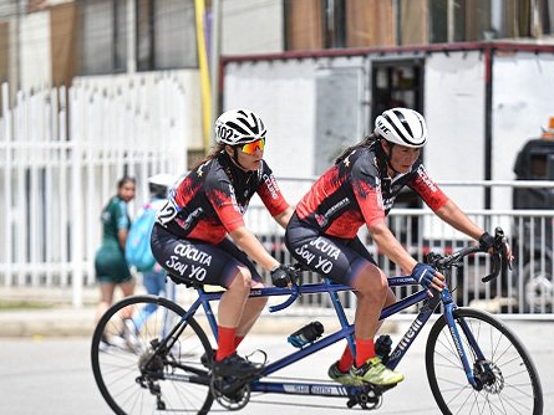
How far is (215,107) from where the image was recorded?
24921 millimetres

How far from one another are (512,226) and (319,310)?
1.95 metres

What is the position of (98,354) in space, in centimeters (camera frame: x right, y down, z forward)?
(-110, 91, 959)

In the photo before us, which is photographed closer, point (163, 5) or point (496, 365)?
point (496, 365)

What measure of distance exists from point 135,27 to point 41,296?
1445 centimetres

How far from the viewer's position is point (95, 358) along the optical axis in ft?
31.5

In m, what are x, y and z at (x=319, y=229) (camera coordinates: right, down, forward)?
(0.24, 0.12, 8.63)

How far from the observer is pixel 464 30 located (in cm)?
2619

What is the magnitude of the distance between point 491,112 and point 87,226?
533 centimetres

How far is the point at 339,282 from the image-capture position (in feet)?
27.9

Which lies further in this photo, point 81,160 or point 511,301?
point 81,160

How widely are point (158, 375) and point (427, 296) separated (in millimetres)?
1803

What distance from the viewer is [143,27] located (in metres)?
32.9

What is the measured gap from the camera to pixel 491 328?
26.5 ft

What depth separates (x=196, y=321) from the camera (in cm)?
910

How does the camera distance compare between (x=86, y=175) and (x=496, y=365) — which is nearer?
(x=496, y=365)

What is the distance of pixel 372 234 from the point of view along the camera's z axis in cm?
816

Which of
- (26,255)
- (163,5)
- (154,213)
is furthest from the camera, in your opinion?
(163,5)

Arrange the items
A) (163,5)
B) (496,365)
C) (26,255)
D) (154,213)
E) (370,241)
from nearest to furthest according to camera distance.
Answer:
(496,365)
(154,213)
(370,241)
(26,255)
(163,5)

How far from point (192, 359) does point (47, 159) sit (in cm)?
1080

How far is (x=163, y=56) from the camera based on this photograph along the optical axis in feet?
107

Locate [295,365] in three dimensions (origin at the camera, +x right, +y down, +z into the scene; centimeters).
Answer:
(16, 133, 1295)

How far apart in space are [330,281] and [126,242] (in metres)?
6.34
